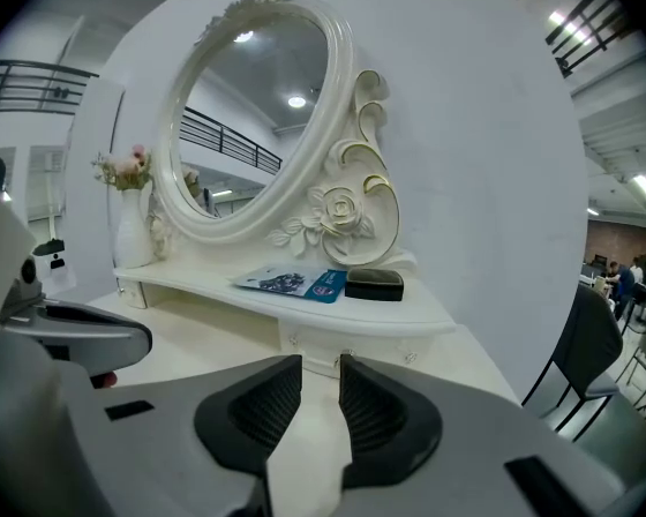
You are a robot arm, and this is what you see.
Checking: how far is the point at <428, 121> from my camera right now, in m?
Approximately 0.232 m.
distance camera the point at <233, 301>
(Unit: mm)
Its depth is about 185 mm.
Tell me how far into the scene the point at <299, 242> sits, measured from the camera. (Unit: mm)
Roughly 278 mm from the viewpoint.
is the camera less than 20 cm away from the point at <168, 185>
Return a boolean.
false
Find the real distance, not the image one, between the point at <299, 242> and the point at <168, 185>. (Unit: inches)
It's about 15.3 in.
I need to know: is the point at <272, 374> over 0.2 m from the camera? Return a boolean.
false
